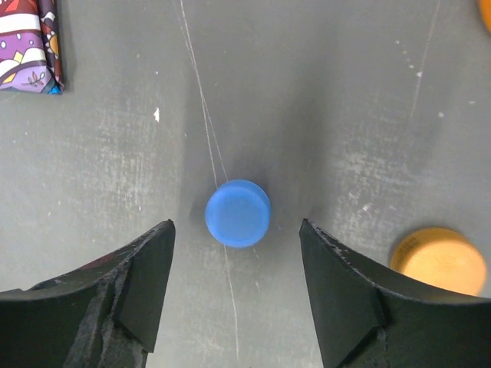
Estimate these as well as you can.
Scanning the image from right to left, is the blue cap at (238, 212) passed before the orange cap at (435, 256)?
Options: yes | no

no

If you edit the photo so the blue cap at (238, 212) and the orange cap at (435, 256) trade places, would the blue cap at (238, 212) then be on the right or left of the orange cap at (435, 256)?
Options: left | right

right

